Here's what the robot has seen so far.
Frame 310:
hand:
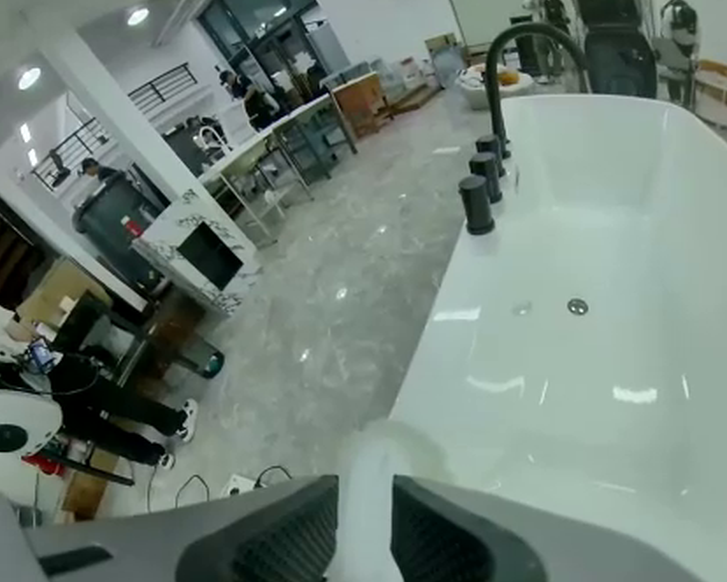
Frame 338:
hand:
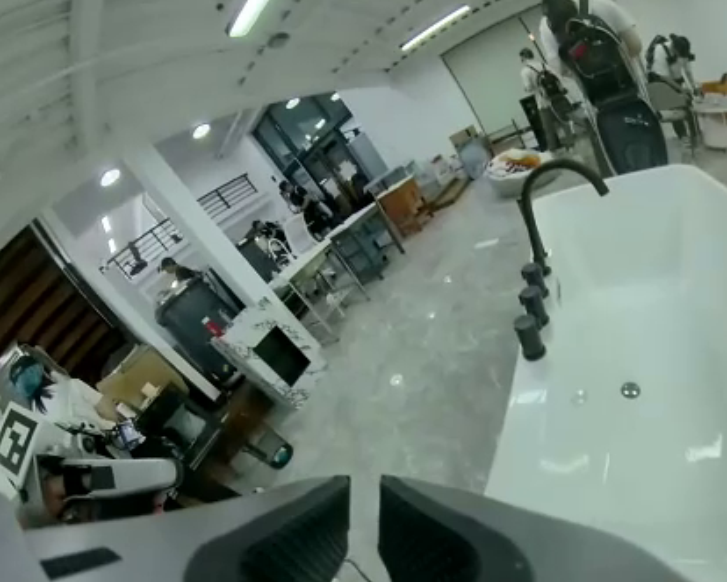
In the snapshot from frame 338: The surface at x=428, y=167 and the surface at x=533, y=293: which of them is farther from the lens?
The surface at x=428, y=167 is further.
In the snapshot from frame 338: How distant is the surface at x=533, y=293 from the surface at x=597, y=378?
Around 21 centimetres, point to point.
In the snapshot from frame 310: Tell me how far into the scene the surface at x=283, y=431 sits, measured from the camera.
The camera is 97 centimetres from the surface at x=283, y=431.
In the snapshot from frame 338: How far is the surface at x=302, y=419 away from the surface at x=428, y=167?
Just about 580 centimetres.
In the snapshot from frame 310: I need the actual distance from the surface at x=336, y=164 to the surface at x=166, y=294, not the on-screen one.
244 centimetres
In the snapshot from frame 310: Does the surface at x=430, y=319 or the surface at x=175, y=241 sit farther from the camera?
The surface at x=175, y=241 is further away.
